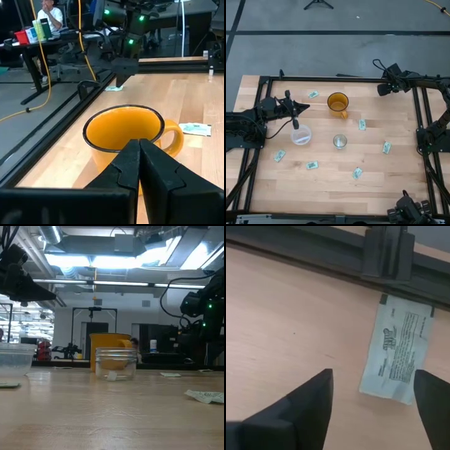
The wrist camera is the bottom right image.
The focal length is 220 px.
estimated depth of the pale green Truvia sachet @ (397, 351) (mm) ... 130
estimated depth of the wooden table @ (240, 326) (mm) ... 124
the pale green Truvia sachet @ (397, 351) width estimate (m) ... 0.034
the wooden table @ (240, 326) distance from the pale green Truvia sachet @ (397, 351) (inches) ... 3.6
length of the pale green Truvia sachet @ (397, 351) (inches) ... 2.4
